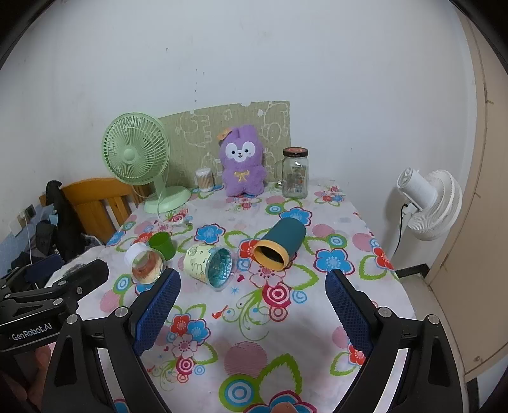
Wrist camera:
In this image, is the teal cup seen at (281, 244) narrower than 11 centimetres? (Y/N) Y
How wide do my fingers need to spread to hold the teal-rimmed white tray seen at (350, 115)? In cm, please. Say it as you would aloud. not in view
